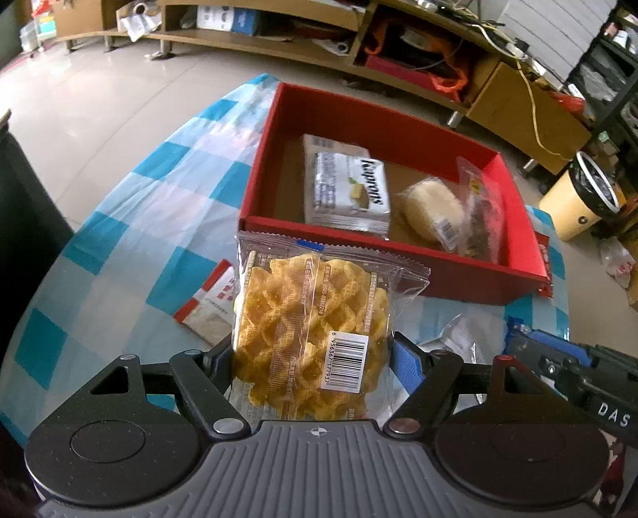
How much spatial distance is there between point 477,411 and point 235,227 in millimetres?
237

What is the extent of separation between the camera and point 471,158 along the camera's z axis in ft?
1.086

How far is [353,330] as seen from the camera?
0.418 feet

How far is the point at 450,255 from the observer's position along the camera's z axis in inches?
8.24

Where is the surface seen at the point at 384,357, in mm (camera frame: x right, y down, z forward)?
(30, 40, 129)

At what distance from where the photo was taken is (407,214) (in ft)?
0.928

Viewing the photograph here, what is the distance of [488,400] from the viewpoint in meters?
0.064

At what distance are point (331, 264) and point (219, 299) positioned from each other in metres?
0.123

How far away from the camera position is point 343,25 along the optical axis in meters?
0.623

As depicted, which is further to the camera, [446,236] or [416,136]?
[416,136]

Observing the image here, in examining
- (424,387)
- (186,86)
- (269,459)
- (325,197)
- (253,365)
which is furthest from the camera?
(186,86)

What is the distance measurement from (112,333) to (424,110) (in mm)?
1168

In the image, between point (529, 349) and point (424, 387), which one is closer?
point (424, 387)

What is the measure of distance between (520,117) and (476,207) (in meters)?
0.778

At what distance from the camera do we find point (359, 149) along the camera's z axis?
0.959 ft

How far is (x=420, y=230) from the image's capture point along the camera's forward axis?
279mm

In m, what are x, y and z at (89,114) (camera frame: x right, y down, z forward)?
(-0.737, -0.497, 0.644)

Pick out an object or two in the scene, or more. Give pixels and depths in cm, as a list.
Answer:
- waffle snack bag [311, 331]: 12.4 cm
- silver wafer pack [347, 187]: 22.5 cm
- blue-and-white checked cloth [120, 247]: 22.2 cm
- red box [458, 275]: 23.0 cm
